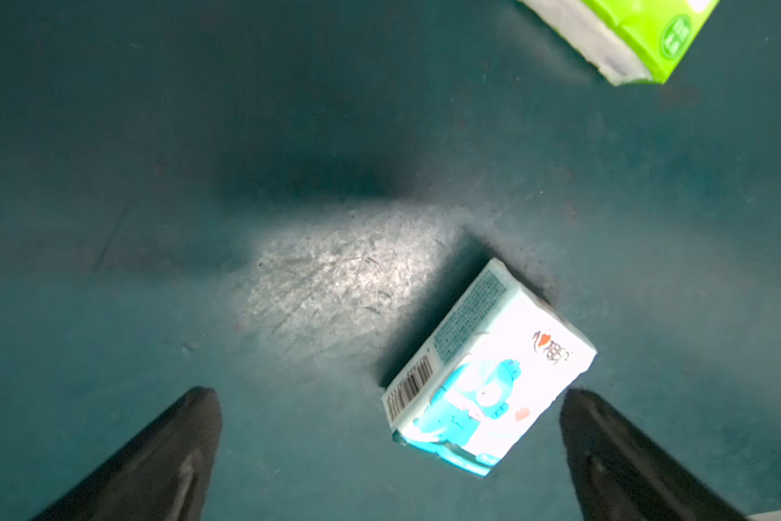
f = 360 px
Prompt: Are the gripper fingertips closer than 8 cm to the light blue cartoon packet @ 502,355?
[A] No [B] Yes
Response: [B] Yes

